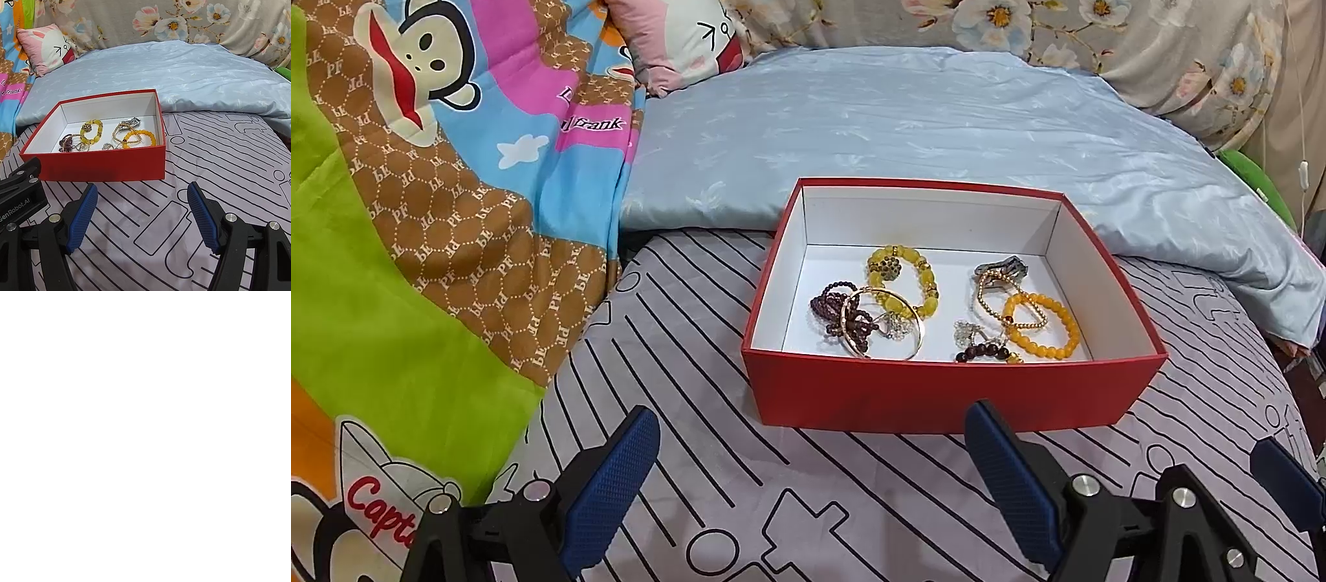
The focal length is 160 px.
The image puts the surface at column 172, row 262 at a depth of 5.7in.
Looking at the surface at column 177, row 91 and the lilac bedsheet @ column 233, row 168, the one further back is the surface at column 177, row 91.
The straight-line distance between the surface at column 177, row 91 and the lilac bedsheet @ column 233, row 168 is 8.9in.
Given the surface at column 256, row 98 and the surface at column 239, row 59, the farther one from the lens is the surface at column 239, row 59.
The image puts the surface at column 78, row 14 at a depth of 28.7in.
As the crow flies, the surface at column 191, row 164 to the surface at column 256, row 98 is 12.6in.
